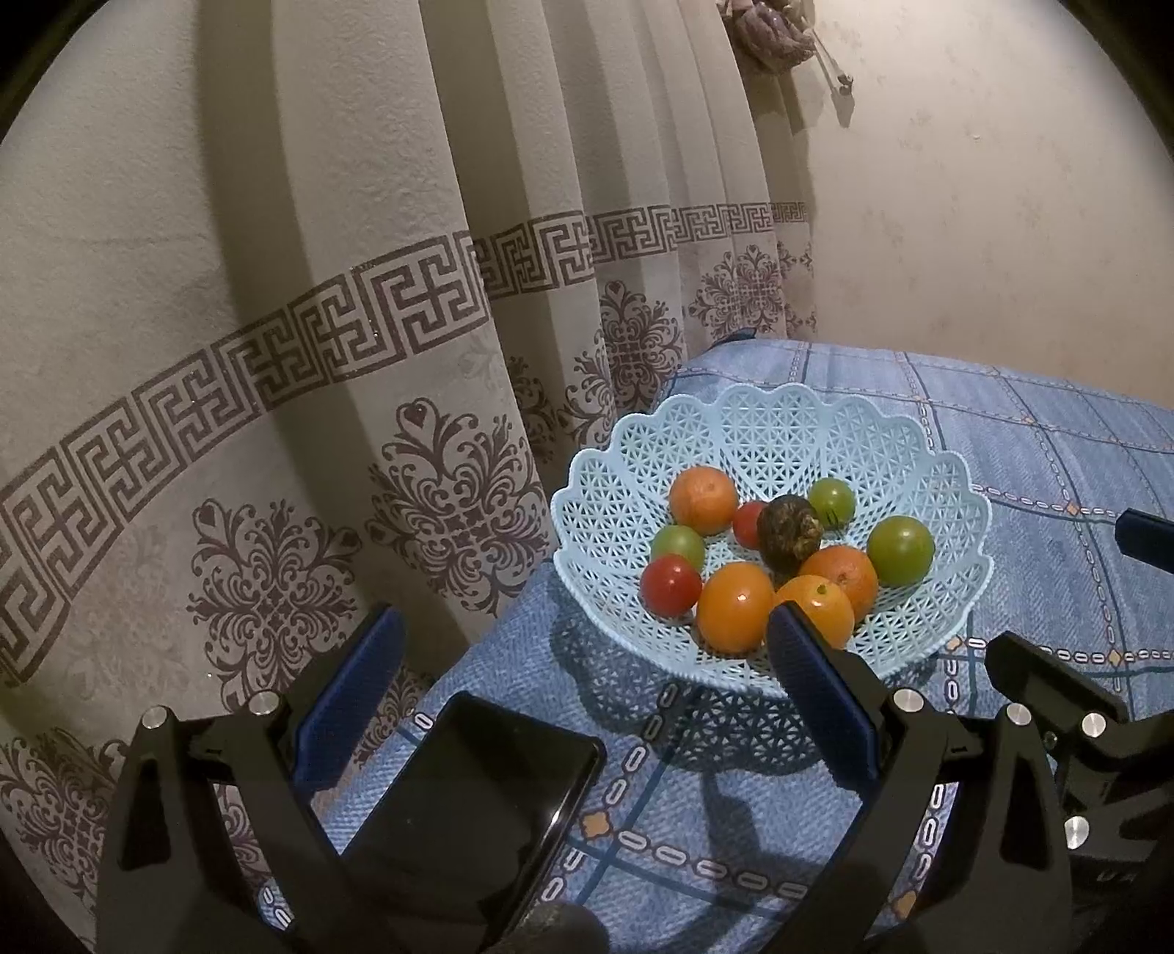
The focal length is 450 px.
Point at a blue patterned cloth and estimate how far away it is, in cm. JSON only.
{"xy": [715, 813], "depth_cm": 12.6}
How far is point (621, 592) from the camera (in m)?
0.205
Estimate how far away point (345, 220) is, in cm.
15.2
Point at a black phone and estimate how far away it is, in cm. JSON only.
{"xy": [454, 849], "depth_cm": 12.2}
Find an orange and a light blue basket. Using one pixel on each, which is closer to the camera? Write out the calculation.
Orange: pixel (703, 498), depth ≈ 23.5 cm
Light blue basket: pixel (780, 439), depth ≈ 27.0 cm
Depths: 23.5 < 27.0
Answer: orange
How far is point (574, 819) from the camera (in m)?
0.135
